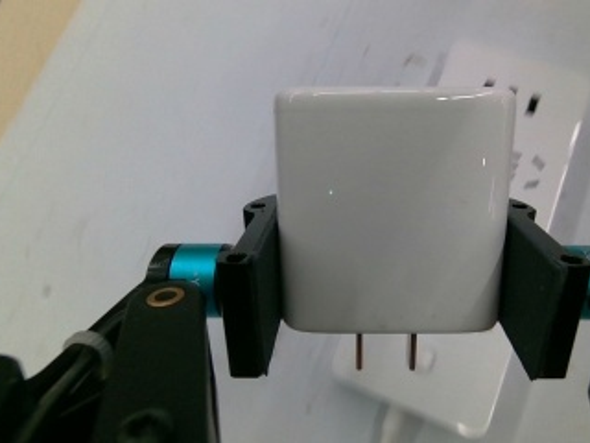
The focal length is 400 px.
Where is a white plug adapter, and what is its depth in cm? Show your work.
Position in the image: (395, 163)
Opposite edges: (395, 89), (395, 331)
Size in pixels = 331 - 89 = 242 px
Actual size ~ 5.2 cm
Distance from the camera = focal length * actual size / size in pixels = 400 * 5.2 / 242 = 8.6 cm
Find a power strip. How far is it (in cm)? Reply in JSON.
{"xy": [467, 386], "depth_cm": 20.3}
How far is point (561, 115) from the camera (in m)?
0.232
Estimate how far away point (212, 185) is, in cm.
26.8
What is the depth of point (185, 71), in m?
0.289
